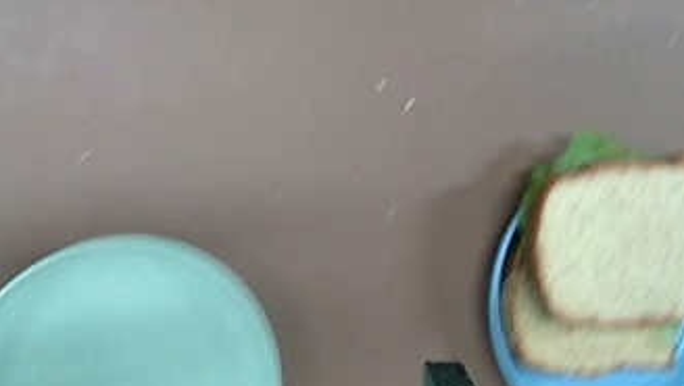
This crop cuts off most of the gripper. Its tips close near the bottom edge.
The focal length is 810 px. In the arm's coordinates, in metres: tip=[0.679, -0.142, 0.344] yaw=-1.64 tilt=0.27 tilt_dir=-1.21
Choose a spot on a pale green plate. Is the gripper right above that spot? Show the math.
Pale green plate: pixel (117, 378)
Spot straight below the gripper: (85, 190)
Gap right in the picture ~ 0.018 m
Gap up in the picture ~ -0.117 m
Picture right, in the arm's axes = (cos(yaw), sin(yaw)) = (cos(-1.64), sin(-1.64)) = (-0.069, -0.998)
Picture up, in the arm's axes = (-sin(yaw), cos(yaw)) = (0.998, -0.069)
Move = gap right * picture right + gap up * picture up = 0.018 * (-0.069, -0.998) + (-0.117) * (0.998, -0.069) = (-0.118, -0.010) m
Target = tip + move = (0.679, -0.142) + (-0.118, -0.010) = (0.561, -0.152) m
Distance to move = sqrt((-0.118)**2 + (-0.010)**2) = 0.118 m
Lined up (within 0.02 m)? 0.118 >= 0.02, so no
